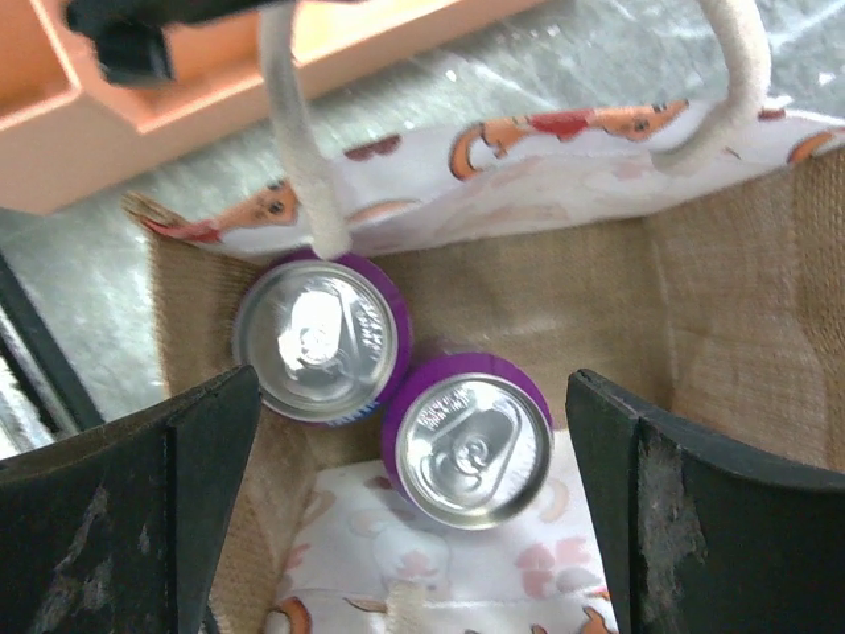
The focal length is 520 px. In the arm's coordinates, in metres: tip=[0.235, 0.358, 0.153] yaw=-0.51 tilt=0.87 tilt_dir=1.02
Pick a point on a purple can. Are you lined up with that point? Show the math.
Purple can: at (321, 326)
Spot straight below the gripper: (418, 358)
Offset right in the picture ≈ -0.033 m
Offset up in the picture ≈ 0.011 m
Picture right, in the arm's axes = (cos(yaw), sin(yaw)) = (cos(-0.51), sin(-0.51)) = (0.873, -0.488)
Picture up, in the arm's axes = (-sin(yaw), cos(yaw)) = (0.488, 0.873)
Move = offset right * picture right + offset up * picture up = -0.033 * (0.873, -0.488) + 0.011 * (0.488, 0.873) = (-0.023, 0.026) m
New position = tip + move = (0.235, 0.358) + (-0.023, 0.026) = (0.212, 0.384) m
Length of the move = sqrt((-0.023)^2 + 0.026^2) = 0.035 m
Lined up (within 0.02 m)? 0.035 >= 0.02, so no
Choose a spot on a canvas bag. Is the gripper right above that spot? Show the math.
Canvas bag: at (703, 303)
Spot straight below the gripper: (418, 358)
Offset right in the picture ≈ 0.136 m
Offset up in the picture ≈ 0.022 m
Picture right, in the arm's axes = (cos(yaw), sin(yaw)) = (cos(-0.51), sin(-0.51)) = (0.873, -0.488)
Picture up, in the arm's axes = (-sin(yaw), cos(yaw)) = (0.488, 0.873)
Move = offset right * picture right + offset up * picture up = 0.136 * (0.873, -0.488) + 0.022 * (0.488, 0.873) = (0.129, -0.047) m
New position = tip + move = (0.235, 0.358) + (0.129, -0.047) = (0.364, 0.311) m
Length of the move = sqrt(0.129^2 + (-0.047)^2) = 0.137 m
Lined up (within 0.02 m)? 0.137 >= 0.02, so no
